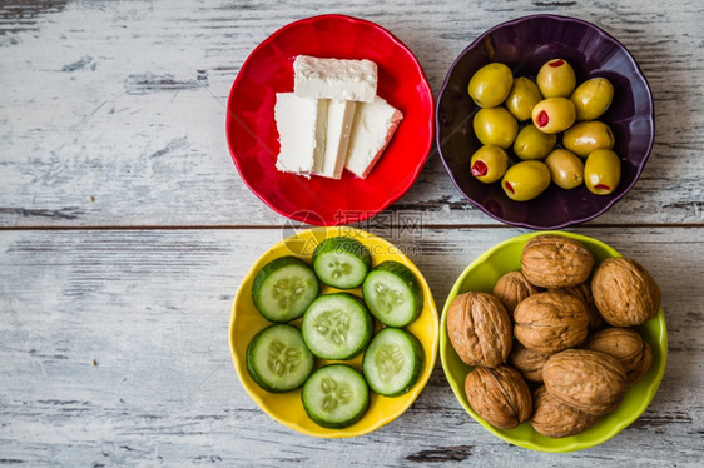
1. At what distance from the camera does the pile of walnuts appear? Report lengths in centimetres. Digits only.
38.4
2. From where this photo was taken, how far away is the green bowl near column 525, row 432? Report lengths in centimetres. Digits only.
40.9
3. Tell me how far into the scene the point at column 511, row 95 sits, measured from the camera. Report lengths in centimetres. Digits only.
40.9
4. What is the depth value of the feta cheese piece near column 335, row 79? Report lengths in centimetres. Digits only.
41.5
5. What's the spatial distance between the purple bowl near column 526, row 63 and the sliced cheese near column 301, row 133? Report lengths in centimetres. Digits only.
12.8
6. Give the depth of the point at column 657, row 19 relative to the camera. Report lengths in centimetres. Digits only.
43.7
